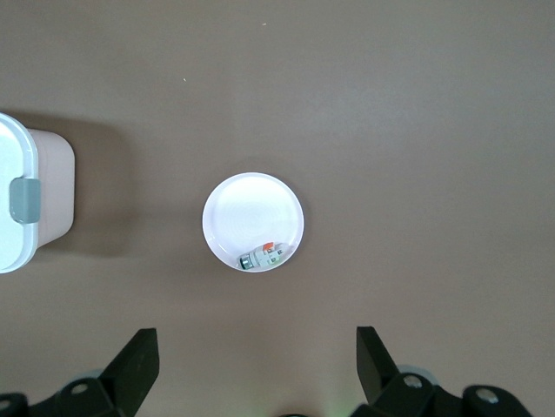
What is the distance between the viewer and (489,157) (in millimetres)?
596

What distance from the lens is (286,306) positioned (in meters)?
0.654

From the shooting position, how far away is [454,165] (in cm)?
60.0

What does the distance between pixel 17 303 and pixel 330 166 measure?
674 millimetres

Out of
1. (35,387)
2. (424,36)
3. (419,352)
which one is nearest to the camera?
(424,36)

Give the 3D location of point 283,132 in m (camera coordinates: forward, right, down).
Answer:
(0.603, 0.010, -0.135)

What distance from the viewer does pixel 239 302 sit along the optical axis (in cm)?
65.6

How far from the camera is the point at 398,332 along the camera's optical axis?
654 millimetres

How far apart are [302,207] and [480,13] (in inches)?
17.50

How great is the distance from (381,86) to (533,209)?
1.179ft

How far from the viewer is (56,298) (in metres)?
0.667

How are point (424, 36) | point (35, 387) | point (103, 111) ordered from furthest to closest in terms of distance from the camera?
point (35, 387)
point (103, 111)
point (424, 36)

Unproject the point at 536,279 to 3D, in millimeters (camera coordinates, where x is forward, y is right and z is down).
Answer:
(627, 490, 135)

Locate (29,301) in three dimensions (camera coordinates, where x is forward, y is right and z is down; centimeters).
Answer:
(67.0, -49.8, 18.7)

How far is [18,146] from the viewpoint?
467 mm

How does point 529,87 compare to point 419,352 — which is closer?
point 529,87

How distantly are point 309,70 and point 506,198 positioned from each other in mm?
426

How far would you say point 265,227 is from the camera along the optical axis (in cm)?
62.4

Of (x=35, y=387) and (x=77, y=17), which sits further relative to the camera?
(x=35, y=387)

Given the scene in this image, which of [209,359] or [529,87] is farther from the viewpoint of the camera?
[209,359]

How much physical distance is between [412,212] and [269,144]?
0.291 metres

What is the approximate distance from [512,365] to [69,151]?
931 mm

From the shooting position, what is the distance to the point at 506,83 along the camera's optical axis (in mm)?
575
